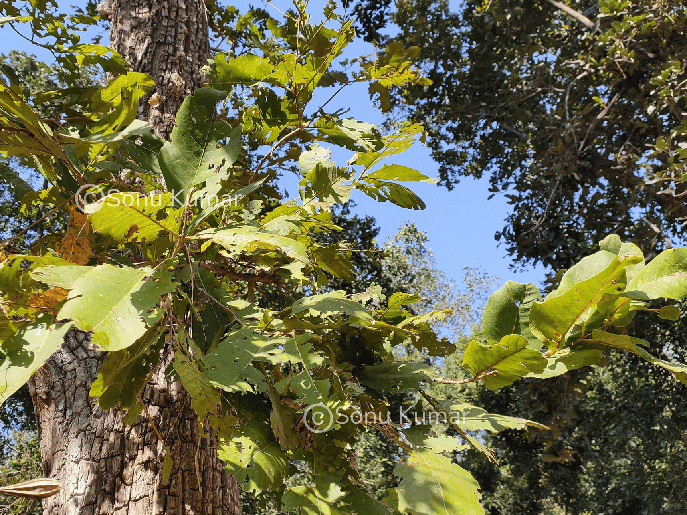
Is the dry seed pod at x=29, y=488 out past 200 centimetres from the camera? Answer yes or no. no
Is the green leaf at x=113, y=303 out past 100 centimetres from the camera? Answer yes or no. no
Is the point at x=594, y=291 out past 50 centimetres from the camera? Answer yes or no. yes
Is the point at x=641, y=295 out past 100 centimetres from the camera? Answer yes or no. no
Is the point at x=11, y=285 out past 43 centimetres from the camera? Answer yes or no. yes
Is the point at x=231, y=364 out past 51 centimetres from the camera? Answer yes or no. yes
